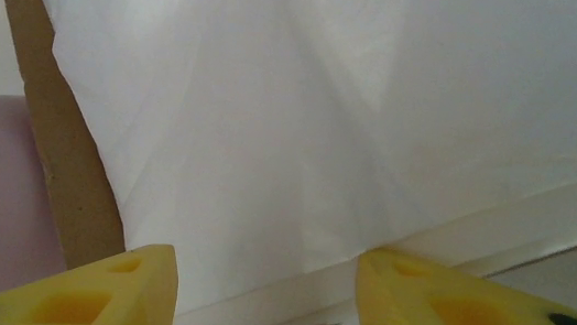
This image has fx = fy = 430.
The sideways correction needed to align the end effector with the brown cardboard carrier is 6.0 centimetres left.
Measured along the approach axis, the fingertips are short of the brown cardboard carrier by 4.2 centimetres.
